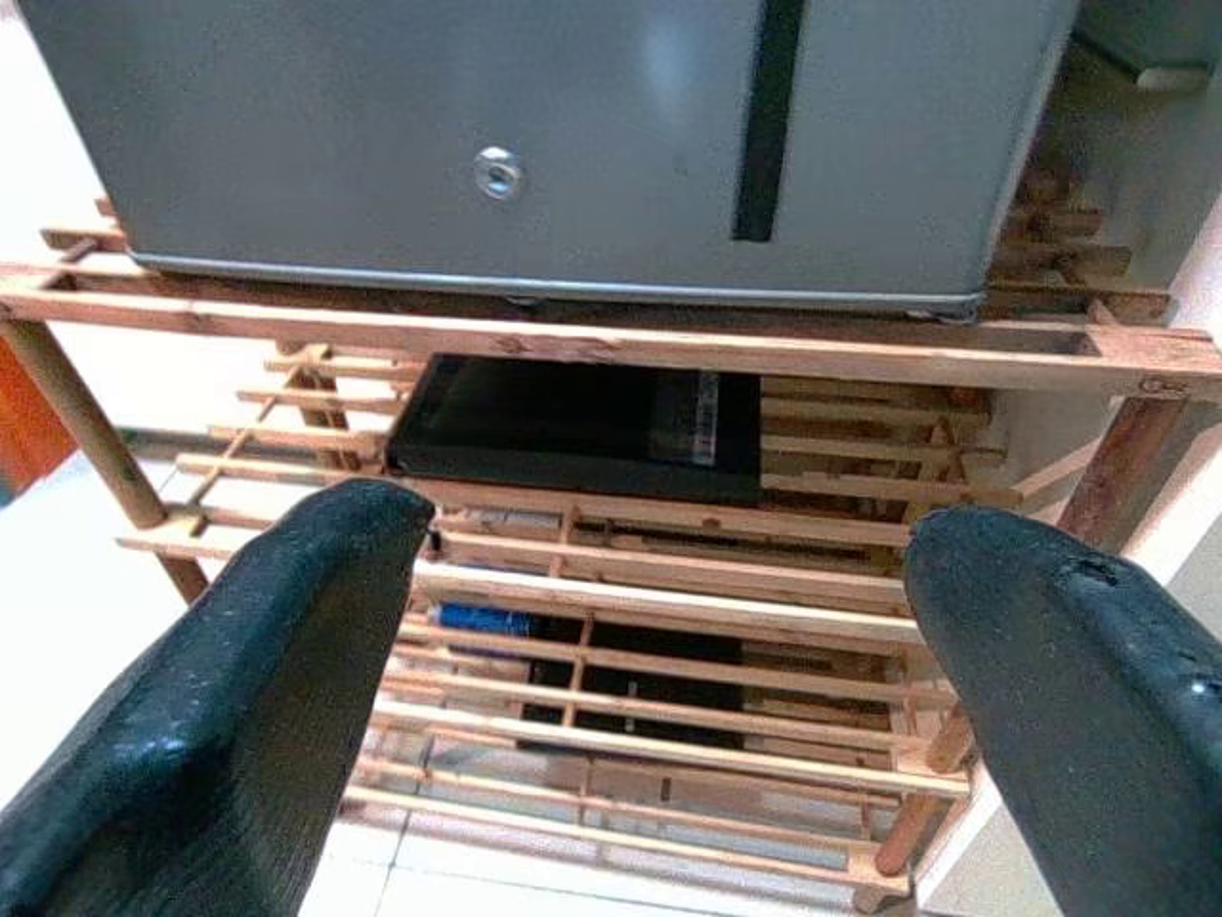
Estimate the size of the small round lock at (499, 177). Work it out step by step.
Physical span ≈ 2.1 cm
Edges: (499, 148), (499, 199)
Span in pixels = 199 - 148 = 51 px
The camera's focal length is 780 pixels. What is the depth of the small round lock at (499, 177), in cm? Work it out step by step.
Depth = focal length × physical span / span in pixels = 780 × 2.1 / 51 = 32.1 cm
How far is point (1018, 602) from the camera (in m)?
0.079
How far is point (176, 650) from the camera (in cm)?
6.2
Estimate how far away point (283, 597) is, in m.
0.068
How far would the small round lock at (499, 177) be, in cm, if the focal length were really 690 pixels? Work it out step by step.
Depth = focal length × physical span / span in pixels = 690 × 2.1 / 51 = 28.4 cm
